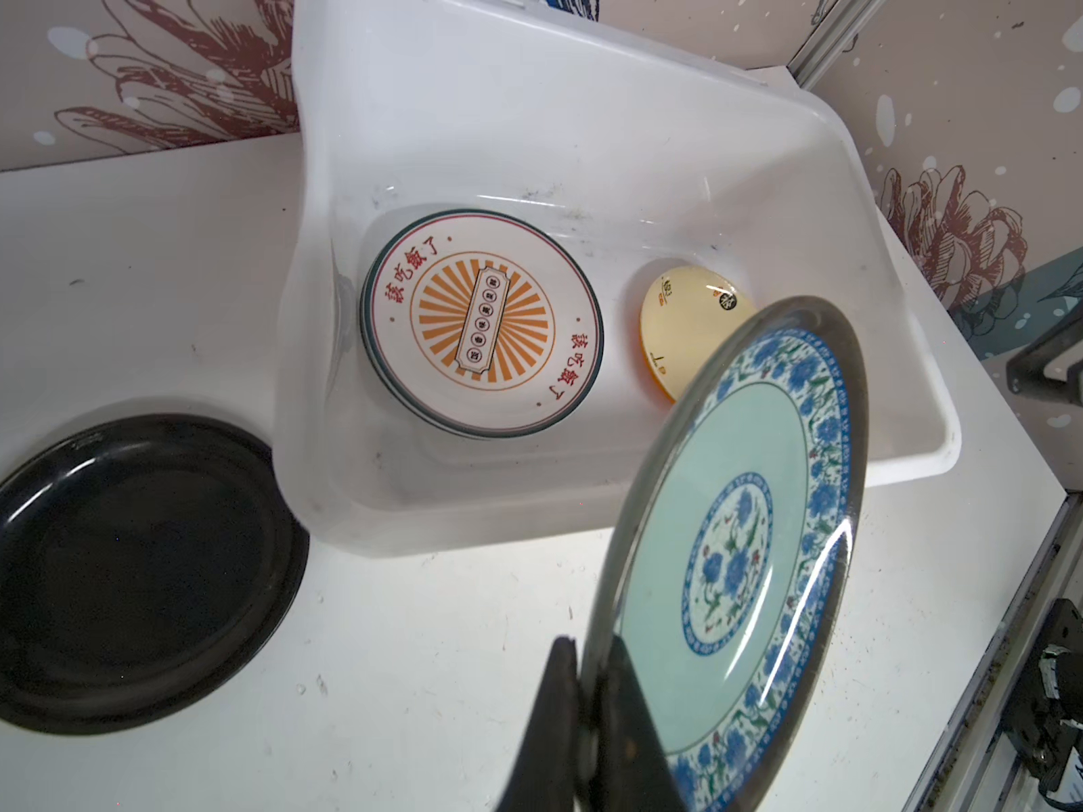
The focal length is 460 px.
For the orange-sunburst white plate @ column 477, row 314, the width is 18.0 centimetres.
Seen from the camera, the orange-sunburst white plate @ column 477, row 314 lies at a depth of 35.9 centimetres.
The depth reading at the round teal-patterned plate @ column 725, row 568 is 13.9 centimetres.
